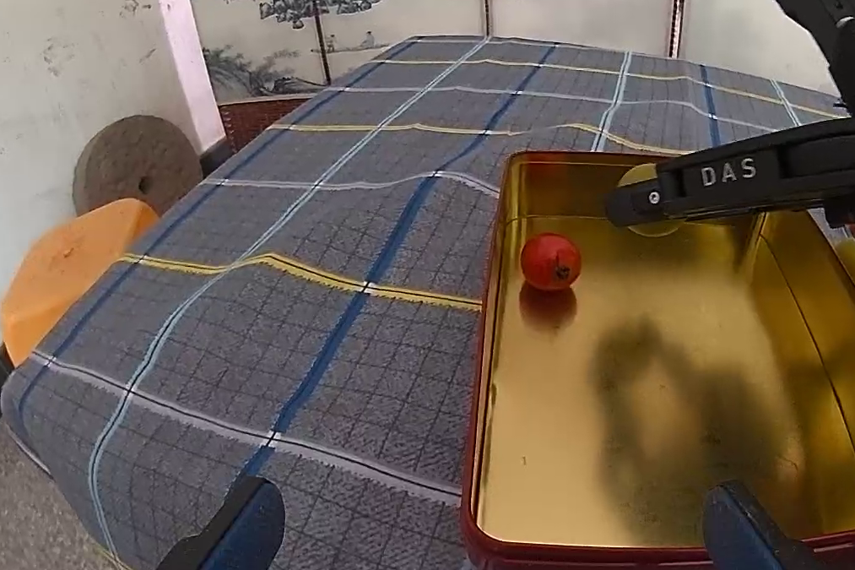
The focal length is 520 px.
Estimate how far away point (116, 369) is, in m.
0.245
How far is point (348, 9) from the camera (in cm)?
114.9
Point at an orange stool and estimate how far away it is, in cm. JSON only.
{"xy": [73, 254], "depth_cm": 62.5}
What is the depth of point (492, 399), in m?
0.227
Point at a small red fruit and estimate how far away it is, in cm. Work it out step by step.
Position in the image: (552, 262)
Opposite edges: (520, 262), (581, 262)
Apparent size = 581 - 520 = 61 px
Actual size ≈ 3.1 cm
Depth = focal length · actual size / apparent size = 520 · 3.1 / 61 = 26.4 cm
